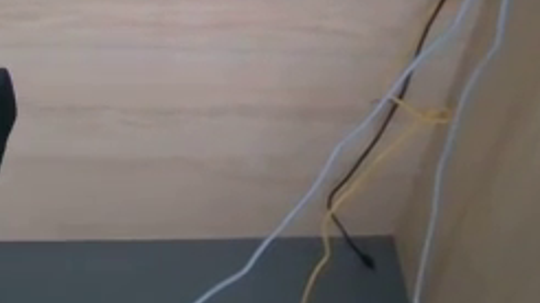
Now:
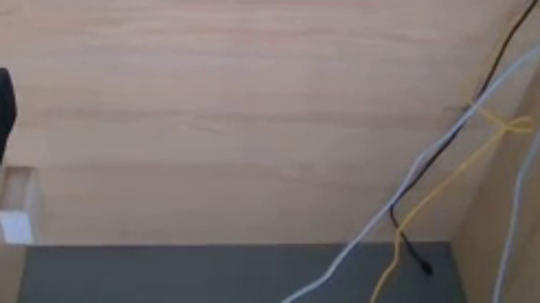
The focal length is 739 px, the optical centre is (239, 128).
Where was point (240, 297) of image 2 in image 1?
[177, 290]
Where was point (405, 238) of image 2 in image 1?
[343, 232]
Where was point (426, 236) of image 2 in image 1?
[365, 229]
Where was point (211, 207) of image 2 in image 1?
[148, 201]
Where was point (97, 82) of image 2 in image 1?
[18, 75]
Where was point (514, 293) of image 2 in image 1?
[443, 283]
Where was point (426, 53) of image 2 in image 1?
[346, 44]
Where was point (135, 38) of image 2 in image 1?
[50, 30]
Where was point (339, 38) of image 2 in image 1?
[255, 29]
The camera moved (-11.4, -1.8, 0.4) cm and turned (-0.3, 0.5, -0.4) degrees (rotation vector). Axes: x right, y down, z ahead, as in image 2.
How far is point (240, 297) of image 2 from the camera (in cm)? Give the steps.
In image 1: (177, 290)
Lens distortion: small
With the camera's turn undone = (177, 290) rotated by (0.3, -0.5, 0.4) degrees = (169, 286)
Parallax in x = 169 − 240 = -71 px
Pixels from centre = 169 − 239 = -70 px
Depth = (focal length × move right − pixels from centre × move ahead) / parallax = (739 × (-11.4) − (-70) × 0.4) / (-71) = (-8424.6 − (-28)) / (-71) = -8396.6 / (-71) = 118.3 cm
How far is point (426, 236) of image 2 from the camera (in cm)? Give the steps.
In image 1: (365, 229)
Lens distortion: small
With the camera's turn undone = (365, 229) rotated by (0.3, -0.5, 0.4) degrees = (358, 226)
Parallax in x = 358 − 426 = -68 px
Pixels from centre = 358 − 239 = 119 px
Depth = (focal length × move right − pixels from centre × move ahead) / parallax = (739 × (-11.4) − 119 × 0.4) / (-68) = (-8424.6 − 47.6) / (-68) = -8472.2 / (-68) = 124.6 cm
